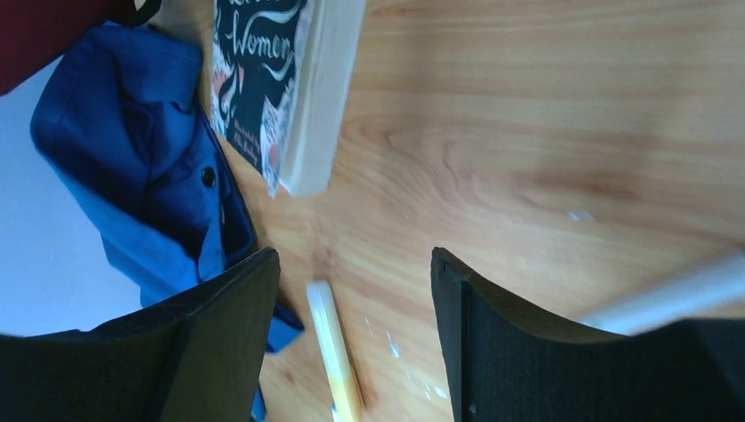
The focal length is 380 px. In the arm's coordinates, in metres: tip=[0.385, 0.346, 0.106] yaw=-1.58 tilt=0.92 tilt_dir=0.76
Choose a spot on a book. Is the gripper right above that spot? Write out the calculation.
Book: at (285, 40)
Spot straight below the gripper: (459, 217)
Error right in the image ≈ -0.097 m
Error up in the image ≈ 0.096 m
Image right, in the arm's axes = (cos(yaw), sin(yaw)) = (cos(-1.58), sin(-1.58)) = (-0.009, -1.000)
Image up, in the arm's axes = (-sin(yaw), cos(yaw)) = (1.000, -0.009)
Move = error right × image right + error up × image up = -0.097 × (-0.009, -1.000) + 0.096 × (1.000, -0.009) = (0.097, 0.096) m
New position = tip + move = (0.385, 0.346) + (0.097, 0.096) = (0.482, 0.442) m
Distance to move = √(0.097² + 0.096²) = 0.136 m
Lined up (within 0.02 m)? 0.136 ≥ 0.02, so no
